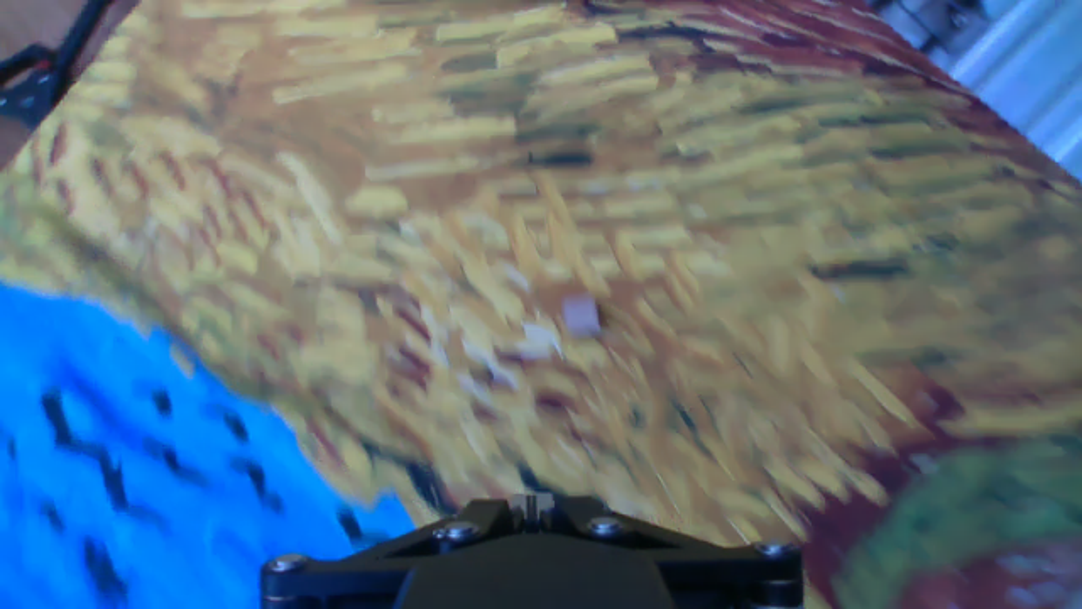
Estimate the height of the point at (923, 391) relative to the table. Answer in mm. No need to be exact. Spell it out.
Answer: Zero millimetres.
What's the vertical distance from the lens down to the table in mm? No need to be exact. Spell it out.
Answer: Four hundred seventy-five millimetres.
